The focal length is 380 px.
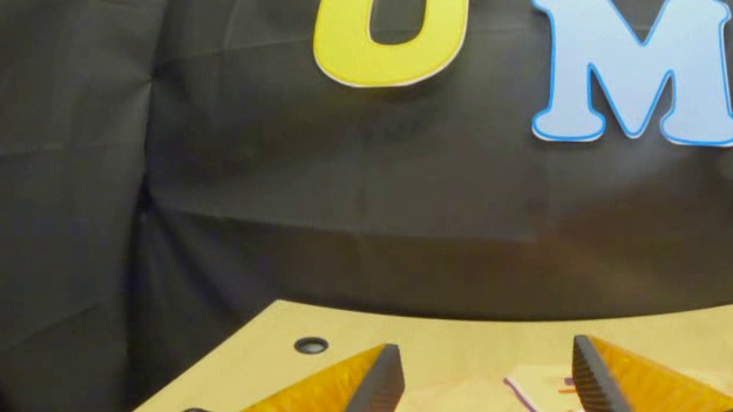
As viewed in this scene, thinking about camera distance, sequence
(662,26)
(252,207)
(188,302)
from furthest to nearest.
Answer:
1. (188,302)
2. (252,207)
3. (662,26)

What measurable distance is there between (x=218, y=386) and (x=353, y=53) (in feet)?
2.179

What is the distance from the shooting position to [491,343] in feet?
1.804

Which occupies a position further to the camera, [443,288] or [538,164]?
[443,288]

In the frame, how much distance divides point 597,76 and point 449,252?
1.423 ft

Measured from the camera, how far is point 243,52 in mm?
733

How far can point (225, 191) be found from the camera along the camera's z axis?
0.776 m

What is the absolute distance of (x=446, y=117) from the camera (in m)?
0.606

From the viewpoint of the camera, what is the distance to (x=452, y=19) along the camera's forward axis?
1.903 feet

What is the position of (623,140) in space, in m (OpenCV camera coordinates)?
(0.415, -0.122, 0.500)

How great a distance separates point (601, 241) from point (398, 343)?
15.66 inches

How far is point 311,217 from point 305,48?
36.9 centimetres

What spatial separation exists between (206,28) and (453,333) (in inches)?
36.70

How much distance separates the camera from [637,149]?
0.493 metres

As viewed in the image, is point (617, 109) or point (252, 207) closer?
point (617, 109)

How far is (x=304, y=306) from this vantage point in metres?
0.727

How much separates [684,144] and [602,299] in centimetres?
35.9

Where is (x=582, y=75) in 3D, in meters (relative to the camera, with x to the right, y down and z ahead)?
(0.344, -0.247, 0.507)

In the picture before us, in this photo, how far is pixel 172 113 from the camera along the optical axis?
81.2 cm

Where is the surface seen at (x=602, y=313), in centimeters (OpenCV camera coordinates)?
(41.9, 24.2, 57.1)

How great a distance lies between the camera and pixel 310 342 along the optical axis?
23.46 inches

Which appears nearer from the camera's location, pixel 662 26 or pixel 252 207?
pixel 662 26

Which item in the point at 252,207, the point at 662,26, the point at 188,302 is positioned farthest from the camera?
the point at 188,302
